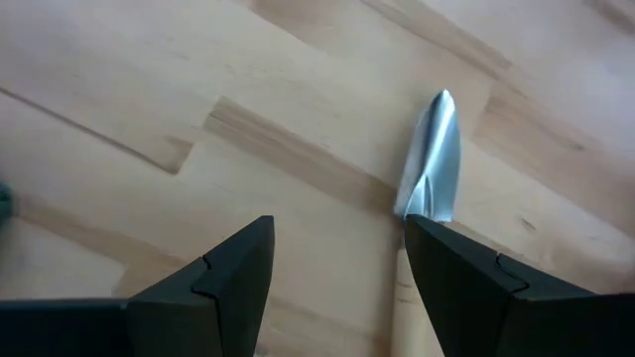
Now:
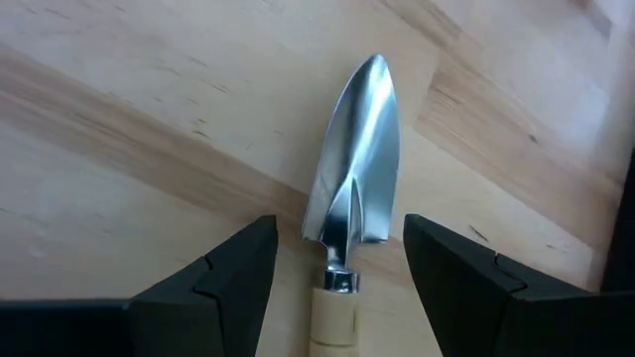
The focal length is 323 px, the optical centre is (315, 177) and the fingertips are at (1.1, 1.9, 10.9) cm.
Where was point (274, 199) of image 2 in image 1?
[371, 190]
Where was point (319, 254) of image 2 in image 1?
[401, 229]
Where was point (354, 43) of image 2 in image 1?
[425, 78]
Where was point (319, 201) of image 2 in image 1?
[404, 193]
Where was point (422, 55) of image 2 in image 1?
[478, 84]
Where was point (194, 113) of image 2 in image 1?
[321, 132]
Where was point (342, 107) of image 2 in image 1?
[418, 127]
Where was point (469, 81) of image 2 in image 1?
[519, 103]
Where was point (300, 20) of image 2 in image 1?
[385, 65]
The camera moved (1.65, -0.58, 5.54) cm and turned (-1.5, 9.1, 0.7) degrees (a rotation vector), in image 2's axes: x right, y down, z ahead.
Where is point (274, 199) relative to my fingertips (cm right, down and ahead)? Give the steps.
Match in image 1: (371, 190)
Lens distortion: small
With the camera's turn undone = (371, 190) rotated by (1.5, -9.1, -0.7) degrees = (319, 181)
Disparity in x = 319 - 274 = 45 px
Pixels from centre = 319 - 315 = 4 px
Depth = (focal length * move right - pixels from centre * move ahead) / disparity = (323 * 1.65 - 4 * 5.54) / 45 = (532.95 - 22.16) / 45 = 510.79 / 45 = 11.4 cm
Right of the camera = (x - centre x) * depth / focal length = (274 - 315) * 11.4 / 323 = -1.4 cm
Down from the camera = (y - centre y) * depth / focal length = (199 - 177) * 11.4 / 323 = 0.8 cm
From the fingertips = (right, down, depth) - fingertips = (-1.4, 0.8, 11.4) - (1.1, 1.9, 10.9) = (-2.5, -1.1, 0.5) cm
Between the fingers? maybe
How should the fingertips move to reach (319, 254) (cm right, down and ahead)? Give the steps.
Match in image 1: (401, 229)
Lens distortion: small
With the camera's turn undone = (401, 229) rotated by (1.5, -9.1, -0.7) degrees = (348, 218)
Disparity in y = 218 - 254 = -36 px
Pixels from centre = 218 - 177 = 41 px
Depth = (focal length * move down - pixels from centre * move ahead) / disparity = (323 * (-0.58) - 41 * 5.54) / (-36) = (-187.34 - 227.14) / (-36) = -414.48 / (-36) = 11.5 cm
Right of the camera = (x - centre x) * depth / focal length = (319 - 315) * 11.5 / 323 = 0.1 cm
Down from the camera = (y - centre y) * depth / focal length = (254 - 177) * 11.5 / 323 = 2.7 cm
From the fingertips = (right, down, depth) - fingertips = (0.1, 2.7, 11.5) - (1.1, 1.9, 10.9) = (-1.0, 0.8, 0.6) cm
Between the fingers? maybe
